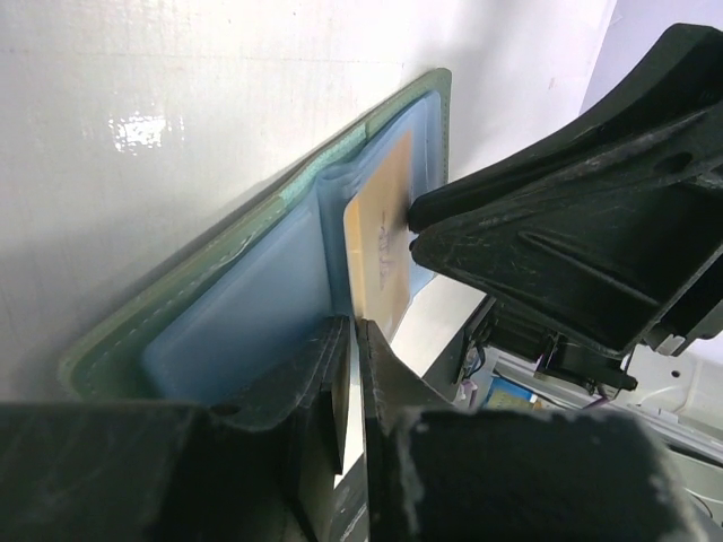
Input: Camera distance of the surface at 237,304?
[1] 465 mm [2] 53 mm [3] 225 mm [4] 109 mm
Output: [4] 109 mm
Input: What depth does the camera see the surface at 663,229 at?
[1] 275 mm [2] 66 mm [3] 135 mm [4] 562 mm
Output: [3] 135 mm
Input: depth from camera for the surface at 318,261
[1] 72 mm [2] 138 mm
Output: [2] 138 mm
Input: Can you tell me which is farther away, the surface at 461,265 or the surface at 235,132?
[1] the surface at 461,265 [2] the surface at 235,132
Output: [1] the surface at 461,265
Input: which is nearer, the surface at 488,72 or the surface at 85,377
[1] the surface at 85,377 [2] the surface at 488,72
Output: [1] the surface at 85,377
